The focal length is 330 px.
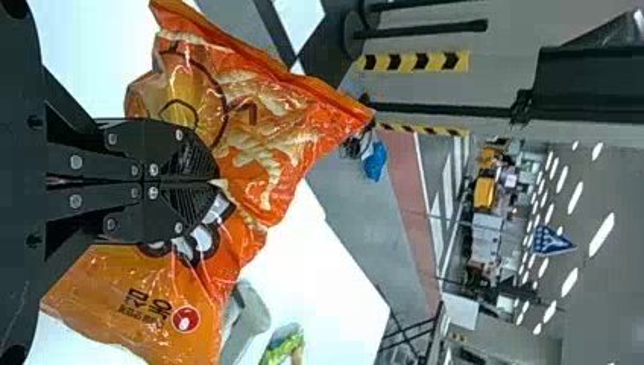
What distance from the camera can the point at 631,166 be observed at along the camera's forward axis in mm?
5705

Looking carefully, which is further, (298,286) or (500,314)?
(500,314)

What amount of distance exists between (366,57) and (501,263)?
8890mm

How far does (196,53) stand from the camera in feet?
0.788

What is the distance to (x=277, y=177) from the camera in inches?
10.21

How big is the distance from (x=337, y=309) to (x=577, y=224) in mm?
8483

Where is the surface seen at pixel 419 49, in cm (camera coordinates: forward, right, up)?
(230.6, 68.7, 92.5)

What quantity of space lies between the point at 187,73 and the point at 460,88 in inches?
95.32

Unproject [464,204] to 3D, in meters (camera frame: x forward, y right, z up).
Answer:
(8.535, 3.681, -0.613)

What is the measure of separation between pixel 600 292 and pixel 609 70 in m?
6.489

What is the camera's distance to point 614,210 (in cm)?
602.0

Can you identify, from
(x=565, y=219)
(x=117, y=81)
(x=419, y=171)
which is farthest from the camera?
(x=565, y=219)

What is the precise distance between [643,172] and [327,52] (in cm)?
621.0

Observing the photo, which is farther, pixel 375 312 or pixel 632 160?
pixel 632 160

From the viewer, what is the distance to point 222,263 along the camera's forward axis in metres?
0.261

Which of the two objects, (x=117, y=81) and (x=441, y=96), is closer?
(x=117, y=81)

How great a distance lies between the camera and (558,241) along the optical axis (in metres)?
4.183

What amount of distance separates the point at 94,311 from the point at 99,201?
131mm

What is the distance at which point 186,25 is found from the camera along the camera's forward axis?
0.239 metres

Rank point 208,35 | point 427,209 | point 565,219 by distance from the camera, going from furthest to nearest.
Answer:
point 565,219, point 427,209, point 208,35

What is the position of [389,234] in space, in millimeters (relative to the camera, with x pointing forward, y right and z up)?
(3941, 805, -646)

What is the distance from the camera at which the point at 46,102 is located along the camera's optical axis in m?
0.127

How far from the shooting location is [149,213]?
179 mm
